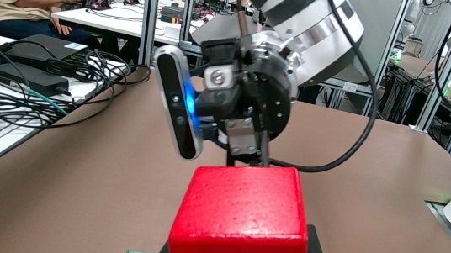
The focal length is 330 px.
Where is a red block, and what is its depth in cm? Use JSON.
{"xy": [239, 234], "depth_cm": 11.3}
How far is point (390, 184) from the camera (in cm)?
88.8
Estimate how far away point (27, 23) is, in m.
2.049
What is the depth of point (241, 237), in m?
0.112
